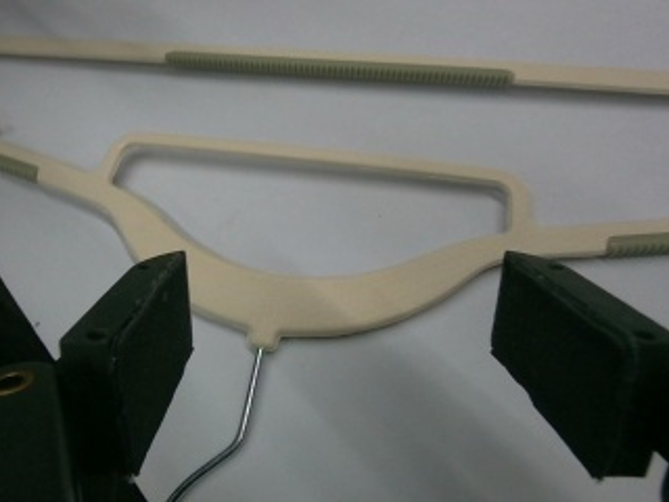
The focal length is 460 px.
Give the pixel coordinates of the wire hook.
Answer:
[245,408]

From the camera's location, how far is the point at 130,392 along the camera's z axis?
0.210 ft

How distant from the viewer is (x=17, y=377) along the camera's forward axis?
6.1 cm

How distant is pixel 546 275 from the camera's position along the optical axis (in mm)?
89

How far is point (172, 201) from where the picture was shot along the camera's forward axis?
0.167 metres

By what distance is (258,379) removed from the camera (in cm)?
13.1

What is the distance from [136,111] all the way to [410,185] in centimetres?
12.2

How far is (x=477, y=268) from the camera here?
14.6 cm

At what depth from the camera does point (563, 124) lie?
183 mm

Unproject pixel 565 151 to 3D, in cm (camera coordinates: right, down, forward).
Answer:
(8.6, -3.7, 17.6)

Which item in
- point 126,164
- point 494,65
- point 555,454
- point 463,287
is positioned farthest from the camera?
point 494,65

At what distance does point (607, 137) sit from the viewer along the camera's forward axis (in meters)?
0.179

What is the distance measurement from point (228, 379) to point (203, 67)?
0.470ft

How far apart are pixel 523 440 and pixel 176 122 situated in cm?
17.0

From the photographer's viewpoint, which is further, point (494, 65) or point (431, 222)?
point (494, 65)

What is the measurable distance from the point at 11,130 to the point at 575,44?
0.252 metres

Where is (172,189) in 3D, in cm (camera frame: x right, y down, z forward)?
(-6.2, -2.4, 17.0)

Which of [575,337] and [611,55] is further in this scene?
[611,55]
